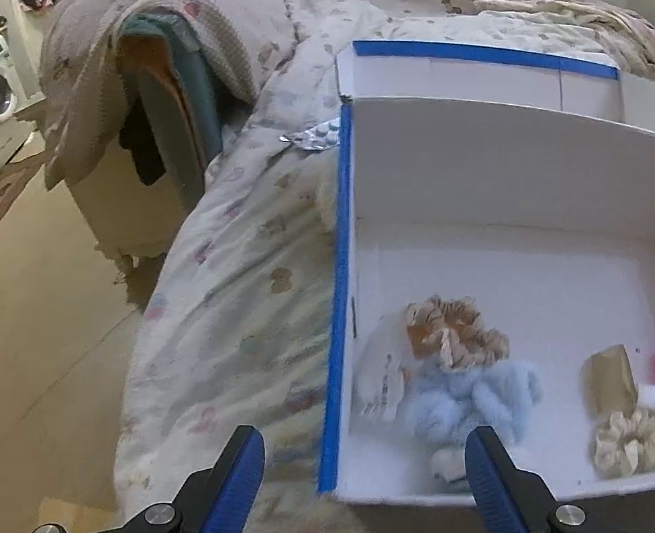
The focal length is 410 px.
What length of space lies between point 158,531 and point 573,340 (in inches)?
12.02

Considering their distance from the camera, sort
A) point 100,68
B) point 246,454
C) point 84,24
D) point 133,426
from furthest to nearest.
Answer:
point 84,24
point 100,68
point 133,426
point 246,454

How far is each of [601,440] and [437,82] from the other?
0.407 metres

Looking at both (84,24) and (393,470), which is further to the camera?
(84,24)

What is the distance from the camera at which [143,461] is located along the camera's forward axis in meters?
0.264

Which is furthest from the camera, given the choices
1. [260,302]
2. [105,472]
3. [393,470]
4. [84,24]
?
[105,472]

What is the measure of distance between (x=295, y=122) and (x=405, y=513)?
1.579 ft

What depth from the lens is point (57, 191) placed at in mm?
1581

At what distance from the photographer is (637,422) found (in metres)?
0.218

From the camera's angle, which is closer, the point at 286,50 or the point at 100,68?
the point at 100,68

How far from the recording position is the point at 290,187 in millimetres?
453

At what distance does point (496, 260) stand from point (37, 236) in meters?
1.681

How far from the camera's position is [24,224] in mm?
1461

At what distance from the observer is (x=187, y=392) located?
294mm

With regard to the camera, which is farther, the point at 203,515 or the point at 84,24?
the point at 84,24

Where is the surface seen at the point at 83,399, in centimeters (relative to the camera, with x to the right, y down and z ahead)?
(-61.3, 30.2, 85.7)

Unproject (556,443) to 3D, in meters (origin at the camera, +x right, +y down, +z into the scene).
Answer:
(0.156, 0.118, 0.233)

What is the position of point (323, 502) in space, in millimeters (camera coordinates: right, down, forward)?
(-5, 146, 229)

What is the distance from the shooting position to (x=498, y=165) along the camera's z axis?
11.07 inches

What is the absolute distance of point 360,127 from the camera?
267mm

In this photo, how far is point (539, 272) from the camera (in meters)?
0.309

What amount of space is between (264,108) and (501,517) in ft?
1.852

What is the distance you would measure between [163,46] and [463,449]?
50.7cm
